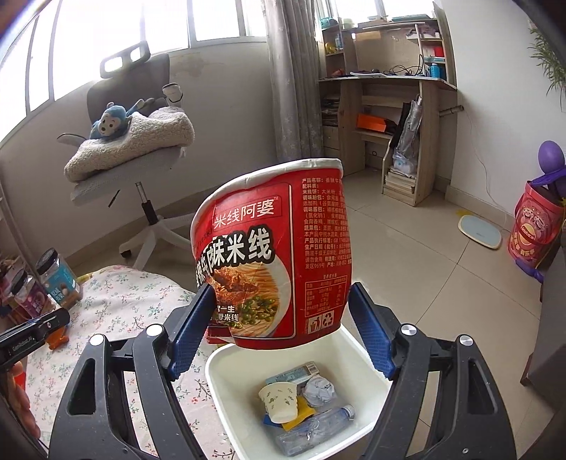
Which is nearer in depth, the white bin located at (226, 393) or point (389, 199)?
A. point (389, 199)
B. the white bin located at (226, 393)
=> B
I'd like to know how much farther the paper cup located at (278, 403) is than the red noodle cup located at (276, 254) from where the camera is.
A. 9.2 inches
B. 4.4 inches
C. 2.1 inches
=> A
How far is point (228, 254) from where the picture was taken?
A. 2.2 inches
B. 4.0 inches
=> B
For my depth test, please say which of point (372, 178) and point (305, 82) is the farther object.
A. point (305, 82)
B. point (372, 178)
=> B
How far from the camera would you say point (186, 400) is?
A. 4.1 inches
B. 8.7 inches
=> B
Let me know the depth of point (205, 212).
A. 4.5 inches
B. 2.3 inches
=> A
